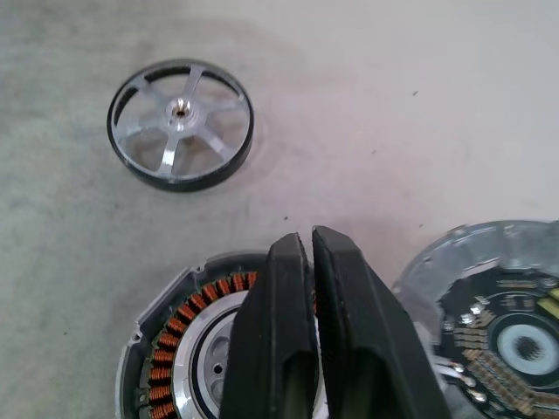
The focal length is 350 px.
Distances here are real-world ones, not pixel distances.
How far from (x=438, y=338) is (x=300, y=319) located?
83 millimetres

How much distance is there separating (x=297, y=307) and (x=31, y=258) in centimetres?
15.3

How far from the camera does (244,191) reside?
0.652 ft

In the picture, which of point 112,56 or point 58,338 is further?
point 112,56

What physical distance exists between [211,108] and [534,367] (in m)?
0.192

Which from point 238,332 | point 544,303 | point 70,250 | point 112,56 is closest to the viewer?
point 238,332

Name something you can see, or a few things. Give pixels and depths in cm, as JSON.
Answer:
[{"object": "lid", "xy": [503, 319], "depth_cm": 11.8}]

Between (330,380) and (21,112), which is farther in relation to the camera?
(21,112)

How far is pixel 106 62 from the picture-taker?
249 mm

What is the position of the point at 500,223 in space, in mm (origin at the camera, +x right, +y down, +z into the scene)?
(83, 5, 127)

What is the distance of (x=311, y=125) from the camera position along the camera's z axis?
23.5 cm

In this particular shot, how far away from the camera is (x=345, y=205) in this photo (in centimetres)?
20.0

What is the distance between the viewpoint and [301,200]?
0.654 feet

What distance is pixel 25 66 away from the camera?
23.8 cm

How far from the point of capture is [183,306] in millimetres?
132

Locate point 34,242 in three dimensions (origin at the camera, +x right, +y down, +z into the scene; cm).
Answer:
(-11.6, 1.6, 16.5)

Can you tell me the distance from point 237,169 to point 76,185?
0.089 meters

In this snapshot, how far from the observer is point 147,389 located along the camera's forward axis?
0.119m
